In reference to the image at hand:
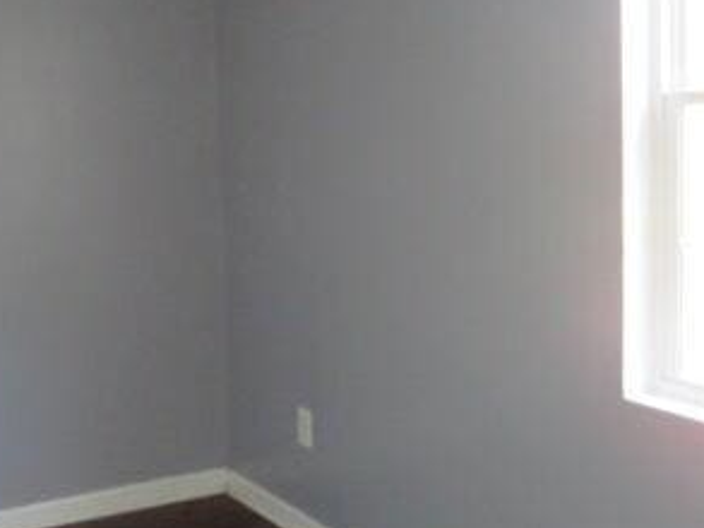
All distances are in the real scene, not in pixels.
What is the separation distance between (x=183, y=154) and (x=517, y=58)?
5.67ft

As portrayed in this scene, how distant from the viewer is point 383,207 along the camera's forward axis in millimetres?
3035

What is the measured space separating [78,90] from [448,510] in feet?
6.36

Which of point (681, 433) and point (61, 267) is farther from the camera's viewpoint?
point (61, 267)

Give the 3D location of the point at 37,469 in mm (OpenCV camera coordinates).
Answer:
(-1132, 738, 3701)

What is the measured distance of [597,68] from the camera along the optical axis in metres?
2.29

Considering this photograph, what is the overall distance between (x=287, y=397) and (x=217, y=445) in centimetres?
57

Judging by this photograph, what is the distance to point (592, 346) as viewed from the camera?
2.37 m

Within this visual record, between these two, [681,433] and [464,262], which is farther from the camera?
[464,262]

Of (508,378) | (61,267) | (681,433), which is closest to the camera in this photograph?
(681,433)

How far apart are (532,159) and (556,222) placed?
163 millimetres

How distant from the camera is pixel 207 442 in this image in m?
4.05

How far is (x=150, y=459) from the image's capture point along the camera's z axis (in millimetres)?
3932

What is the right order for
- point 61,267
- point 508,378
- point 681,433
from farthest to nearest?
point 61,267, point 508,378, point 681,433

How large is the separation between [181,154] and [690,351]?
7.17 feet

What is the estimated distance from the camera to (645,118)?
89.1 inches

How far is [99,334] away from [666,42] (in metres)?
2.33

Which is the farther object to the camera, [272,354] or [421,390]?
[272,354]

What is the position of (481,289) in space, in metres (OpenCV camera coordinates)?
(0.33, 0.06, 2.69)

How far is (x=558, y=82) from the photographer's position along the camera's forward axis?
239cm

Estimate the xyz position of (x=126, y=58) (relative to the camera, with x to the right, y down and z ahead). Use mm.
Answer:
(-825, -750, 3721)

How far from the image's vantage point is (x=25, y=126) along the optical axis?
3.55 metres

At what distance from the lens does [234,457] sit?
404cm
